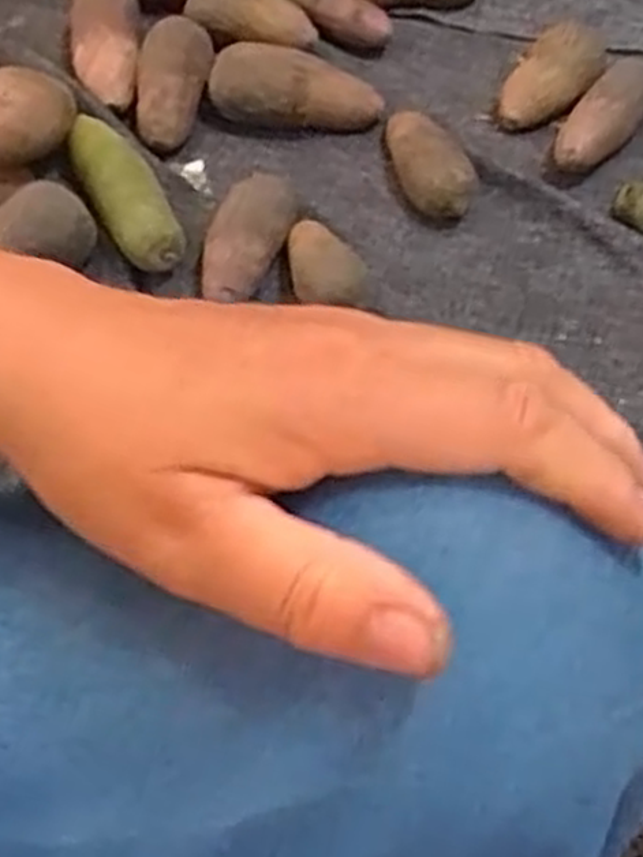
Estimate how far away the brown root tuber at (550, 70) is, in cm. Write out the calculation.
Edges: (593, 30), (502, 128)
Actual span ~ 13.6 cm
Apparent span = sqrt((593 - 502)**2 + (128 - 30)**2) = 134 px
Focal length ~ 1030 px
Distance from the camera = focal length * actual span / apparent span = 1030 * 13.6 / 134 = 104.5 cm
